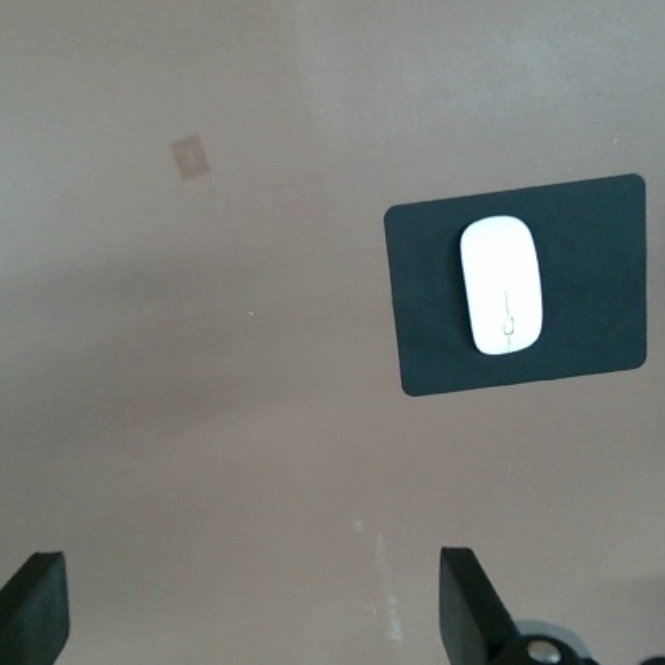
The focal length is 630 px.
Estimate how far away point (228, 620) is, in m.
0.601
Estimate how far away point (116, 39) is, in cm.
47.5
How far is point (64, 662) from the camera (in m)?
0.617
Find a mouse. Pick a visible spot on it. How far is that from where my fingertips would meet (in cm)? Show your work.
Where the fingertips would meet: at (256, 560), depth: about 16.4 cm
Mouse: at (501, 282), depth: about 50.1 cm
Ahead = object depth - fingertip depth = 50.1 - 16.4 = 33.7 cm
Right of the fingertips: about 17.4 cm
Down from the fingertips: about -9.4 cm
Distance = sqrt(ahead^2 + right^2 + down^2) = sqrt(33.7^2 + 17.4^2 + (-9.4)^2) = 39.1 cm
